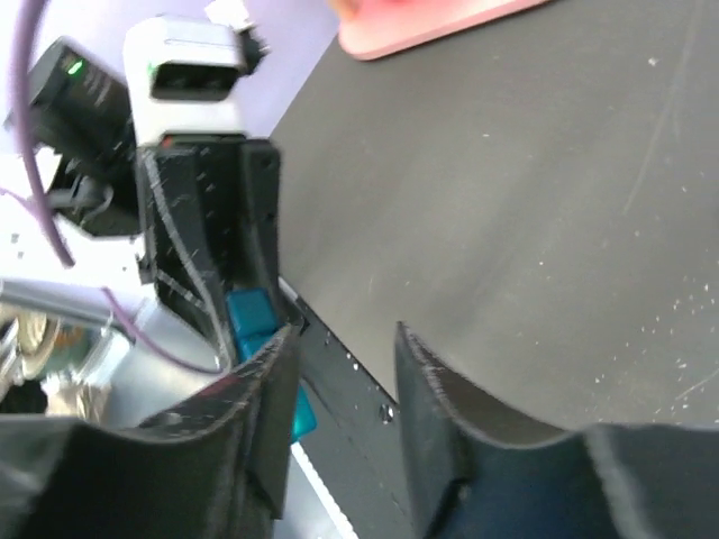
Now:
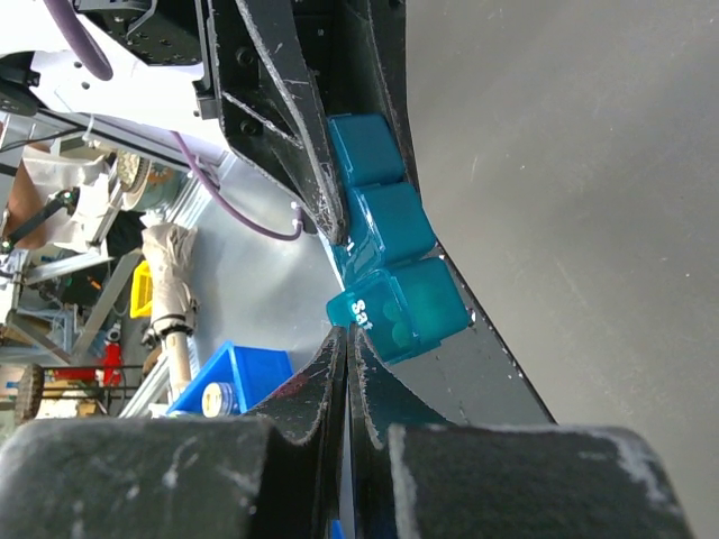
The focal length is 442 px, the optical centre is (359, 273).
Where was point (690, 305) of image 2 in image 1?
[542, 363]
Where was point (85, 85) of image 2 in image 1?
[20, 255]
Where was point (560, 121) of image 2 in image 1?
[425, 245]
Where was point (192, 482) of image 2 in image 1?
on the gripper
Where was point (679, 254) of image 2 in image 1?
[525, 326]
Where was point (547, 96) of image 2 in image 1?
[413, 228]
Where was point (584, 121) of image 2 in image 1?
[442, 243]
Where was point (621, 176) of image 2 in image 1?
[475, 278]
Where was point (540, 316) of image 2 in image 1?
hidden
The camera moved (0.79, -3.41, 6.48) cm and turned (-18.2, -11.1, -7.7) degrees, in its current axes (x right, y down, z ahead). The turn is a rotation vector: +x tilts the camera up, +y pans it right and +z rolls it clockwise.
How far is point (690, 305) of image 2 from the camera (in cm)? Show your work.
Match in image 1: (542, 363)
Lens distortion: small
With the camera's turn undone = (542, 363) rotated by (18.2, 11.1, 7.7) degrees = (641, 255)
Shift in y = 255 - 305 = -50 px
Pixels from centre = 255 - 273 = -18 px
Depth = (focal length · move down - pixels from centre · move ahead) / shift = (442 · (-3.41) - (-18) · 6.48) / (-50) = (-1507.22 - (-116.64)) / (-50) = -1390.58 / (-50) = 27.8 cm
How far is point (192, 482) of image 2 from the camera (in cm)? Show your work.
Match in image 1: it moves with the camera, so can't triangulate
Depth ≈ 3.0 cm
